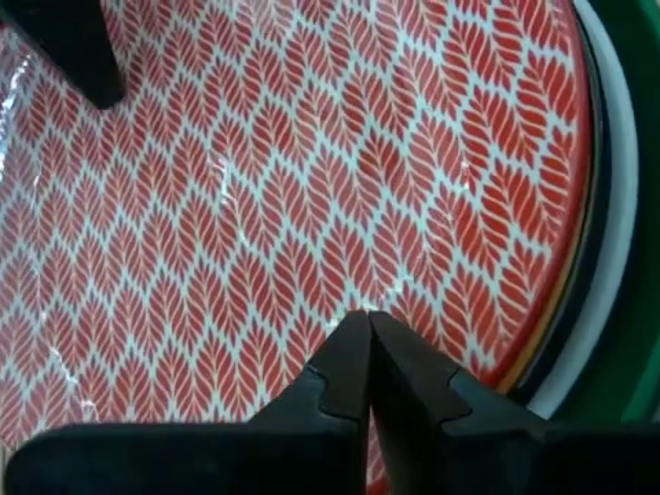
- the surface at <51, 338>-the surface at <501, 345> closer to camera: The surface at <501, 345>
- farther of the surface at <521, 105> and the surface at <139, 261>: The surface at <139, 261>
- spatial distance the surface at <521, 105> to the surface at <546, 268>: 1.5 inches
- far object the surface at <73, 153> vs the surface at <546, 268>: The surface at <73, 153>
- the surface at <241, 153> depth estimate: 5.7 inches
